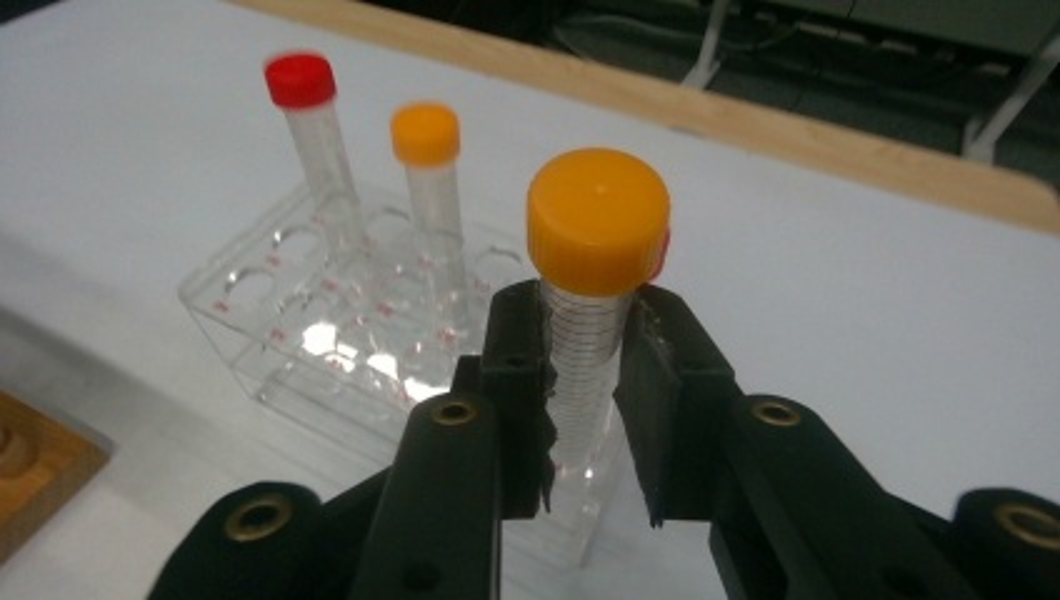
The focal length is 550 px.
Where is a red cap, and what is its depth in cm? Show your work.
Location: (298, 78)
Edge pixels: (268, 81), (333, 81)
Size in the image = 333 - 268 = 65 px
Real size ~ 2.0 cm
Distance = focal length * real size / size in the image = 550 * 2.0 / 65 = 16.9 cm
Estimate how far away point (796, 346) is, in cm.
26.1
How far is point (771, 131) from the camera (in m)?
0.415
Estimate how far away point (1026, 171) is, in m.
1.383
